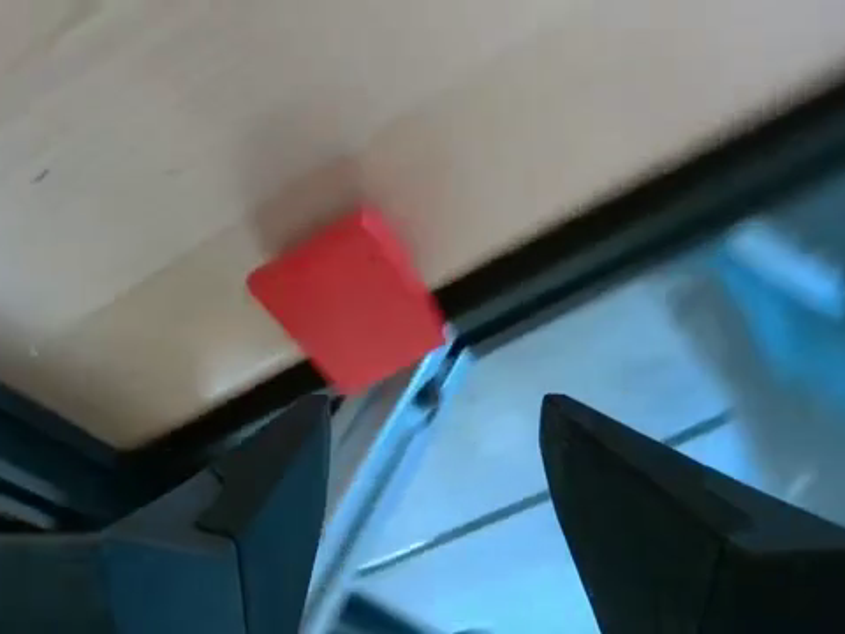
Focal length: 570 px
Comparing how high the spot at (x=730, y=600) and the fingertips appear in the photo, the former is lower.
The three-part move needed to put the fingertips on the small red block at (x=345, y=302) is 0.017 m to the left, 0.014 m up and 0.033 m forward.
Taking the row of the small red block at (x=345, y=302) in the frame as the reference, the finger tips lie below it.
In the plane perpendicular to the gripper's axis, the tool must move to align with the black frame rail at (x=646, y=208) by 0.061 m to the right and 0.033 m up.
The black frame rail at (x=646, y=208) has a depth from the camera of 0.147 m.
